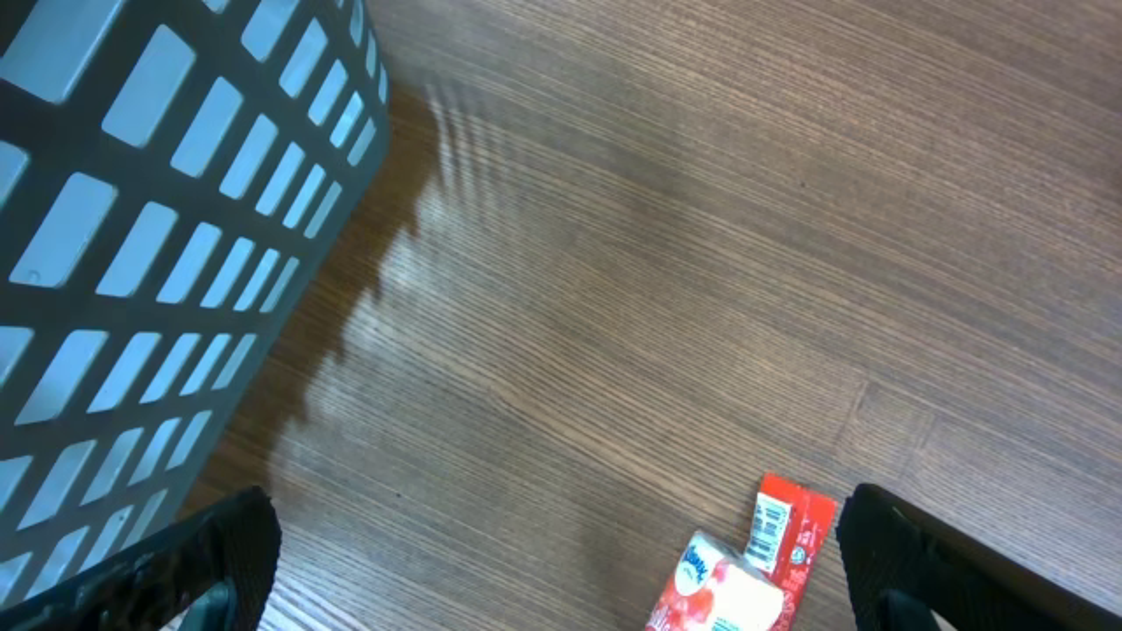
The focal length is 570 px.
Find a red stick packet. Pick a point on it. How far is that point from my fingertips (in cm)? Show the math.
Where the fingertips would meet: at (556, 518), depth: about 9.5 cm
Red stick packet: at (793, 519), depth: about 27.0 cm
Ahead = object depth - fingertip depth = 27.0 - 9.5 = 17.5 cm
Right of the fingertips: about 11.1 cm
Down from the fingertips: about 6.3 cm
Total distance = sqrt(ahead^2 + right^2 + down^2) = sqrt(17.5^2 + 11.1^2 + 6.3^2) = 21.7 cm
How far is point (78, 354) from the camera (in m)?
0.14
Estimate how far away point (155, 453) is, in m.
0.21
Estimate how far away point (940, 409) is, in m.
0.28
